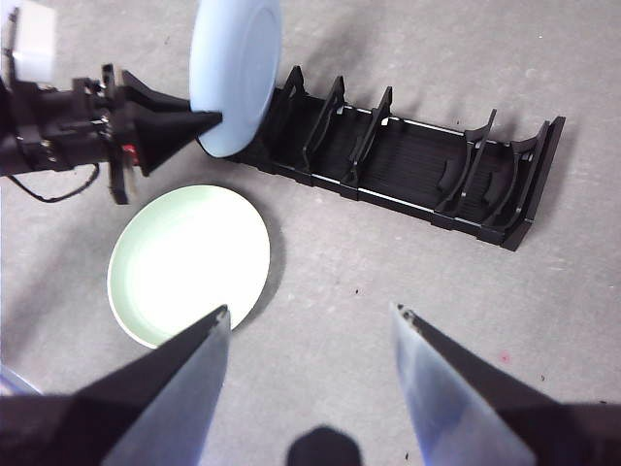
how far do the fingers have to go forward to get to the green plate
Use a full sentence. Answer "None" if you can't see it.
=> The axial distance from the jaws to the green plate is 386mm.
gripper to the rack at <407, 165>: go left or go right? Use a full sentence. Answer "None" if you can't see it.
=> In this image, the rack at <407, 165> sits on the gripper's right.
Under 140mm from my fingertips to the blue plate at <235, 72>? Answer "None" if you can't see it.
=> No.
